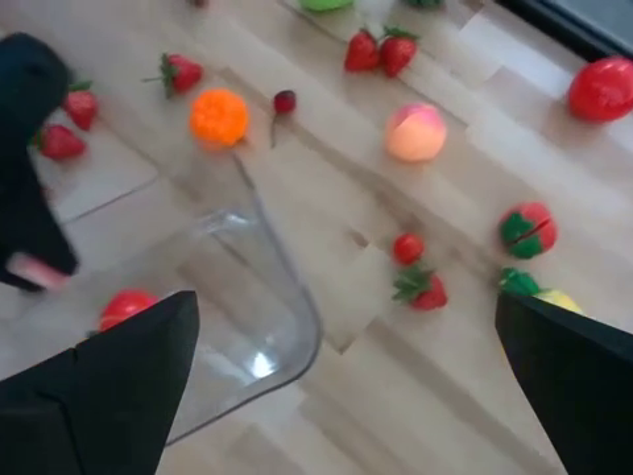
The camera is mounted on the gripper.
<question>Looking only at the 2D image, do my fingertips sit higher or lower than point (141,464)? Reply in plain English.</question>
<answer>In the 2D image, the fingertips appear higher than point (141,464).</answer>
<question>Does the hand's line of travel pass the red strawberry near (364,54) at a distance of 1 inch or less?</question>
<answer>No.</answer>
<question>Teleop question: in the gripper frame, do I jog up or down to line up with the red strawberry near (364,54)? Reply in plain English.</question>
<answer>In the gripper's frame, pointing straight at the red strawberry near (364,54) requires the gripper to move up.</answer>
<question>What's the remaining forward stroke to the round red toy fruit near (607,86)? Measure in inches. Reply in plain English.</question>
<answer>11.4 inches or so.</answer>
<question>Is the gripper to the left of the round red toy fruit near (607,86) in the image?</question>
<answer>Yes.</answer>
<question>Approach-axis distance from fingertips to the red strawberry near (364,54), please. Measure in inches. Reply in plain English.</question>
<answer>Roughly 13.1 inches.</answer>
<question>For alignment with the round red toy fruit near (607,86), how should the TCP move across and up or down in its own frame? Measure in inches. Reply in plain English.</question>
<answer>It's 9.2 inches right and 1.9 inches up in the gripper's frame.</answer>
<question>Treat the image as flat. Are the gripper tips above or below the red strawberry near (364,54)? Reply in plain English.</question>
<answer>The gripper tips appear below the red strawberry near (364,54) in the image.</answer>
